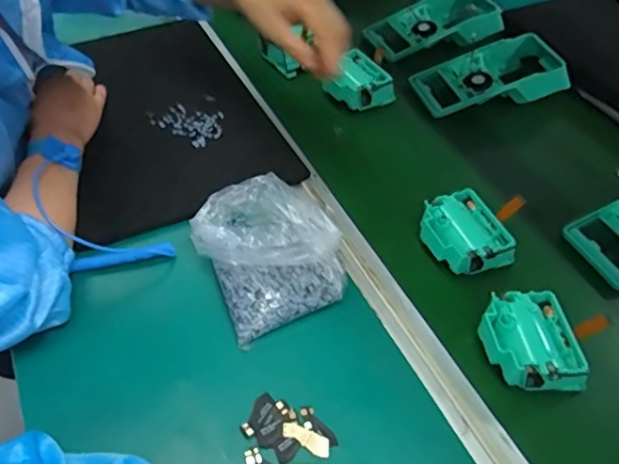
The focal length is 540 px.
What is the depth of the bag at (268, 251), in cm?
48.3
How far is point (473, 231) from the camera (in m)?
0.494
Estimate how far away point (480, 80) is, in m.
0.658
